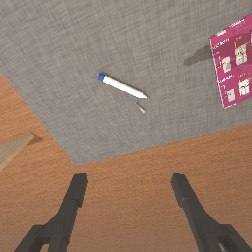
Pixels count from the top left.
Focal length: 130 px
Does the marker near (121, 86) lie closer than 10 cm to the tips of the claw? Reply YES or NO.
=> NO
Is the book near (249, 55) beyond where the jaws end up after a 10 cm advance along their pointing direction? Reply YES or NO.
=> YES
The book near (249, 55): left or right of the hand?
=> Right
